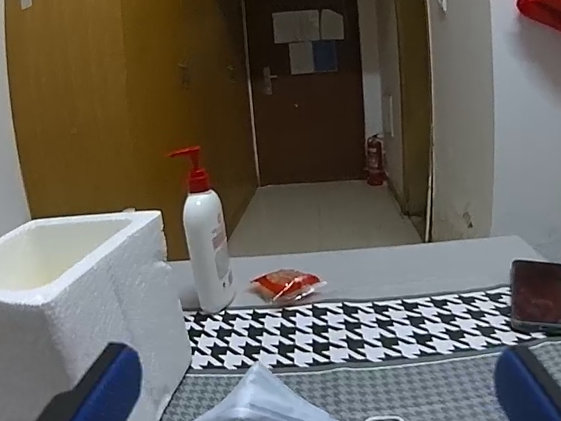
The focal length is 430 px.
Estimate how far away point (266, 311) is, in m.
0.500
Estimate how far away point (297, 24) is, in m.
3.589
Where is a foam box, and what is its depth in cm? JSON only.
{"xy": [53, 307], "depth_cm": 21.0}
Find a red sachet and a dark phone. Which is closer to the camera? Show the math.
Red sachet: at (289, 284), depth ≈ 51.2 cm
Dark phone: at (543, 297), depth ≈ 44.8 cm
Comparison: 44.8 < 51.2
Answer: dark phone
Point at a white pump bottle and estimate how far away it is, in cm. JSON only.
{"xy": [206, 248], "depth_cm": 48.0}
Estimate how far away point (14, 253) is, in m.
0.339
